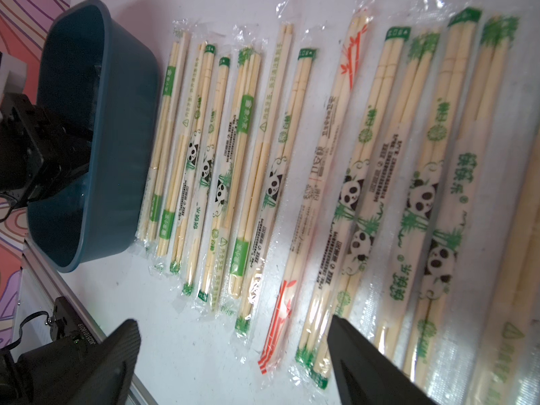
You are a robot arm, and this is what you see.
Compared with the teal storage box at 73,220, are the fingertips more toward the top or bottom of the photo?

bottom

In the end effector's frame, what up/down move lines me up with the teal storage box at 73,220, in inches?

3.1 down

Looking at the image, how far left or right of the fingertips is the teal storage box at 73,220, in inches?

9.4 left

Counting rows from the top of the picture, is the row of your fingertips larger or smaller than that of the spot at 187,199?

larger

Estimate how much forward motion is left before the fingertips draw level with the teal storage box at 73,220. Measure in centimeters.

21.4

